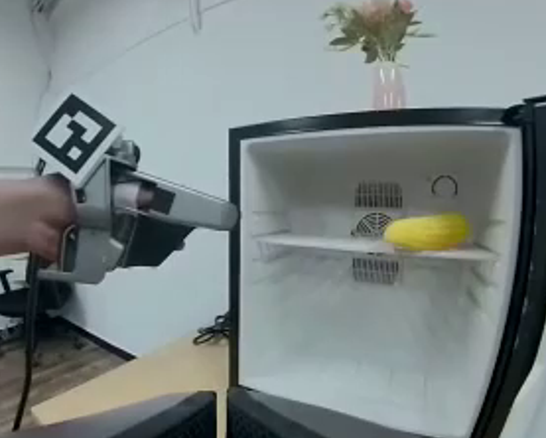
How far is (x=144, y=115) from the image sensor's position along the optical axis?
4.936ft

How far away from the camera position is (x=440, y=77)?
92.5 centimetres

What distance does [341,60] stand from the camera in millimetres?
1063

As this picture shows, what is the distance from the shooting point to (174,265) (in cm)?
144.4

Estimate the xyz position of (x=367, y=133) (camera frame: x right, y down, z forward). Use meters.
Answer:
(0.124, -0.112, 0.384)

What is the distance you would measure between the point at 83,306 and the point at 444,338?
7.440ft

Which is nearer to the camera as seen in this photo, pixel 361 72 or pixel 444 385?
pixel 444 385

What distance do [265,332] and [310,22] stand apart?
1.169 m

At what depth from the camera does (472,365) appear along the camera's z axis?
0.364 m

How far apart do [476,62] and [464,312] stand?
2.833 feet

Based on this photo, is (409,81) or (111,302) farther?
(111,302)

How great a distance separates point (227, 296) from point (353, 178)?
36.38 inches

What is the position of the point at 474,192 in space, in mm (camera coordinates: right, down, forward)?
(323, -46, 447)

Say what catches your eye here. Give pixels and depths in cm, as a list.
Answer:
- corn (428, 233): 37.3 cm

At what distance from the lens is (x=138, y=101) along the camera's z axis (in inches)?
59.97

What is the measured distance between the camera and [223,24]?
1272mm

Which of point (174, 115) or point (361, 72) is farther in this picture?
point (174, 115)

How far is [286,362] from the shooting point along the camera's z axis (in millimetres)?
533
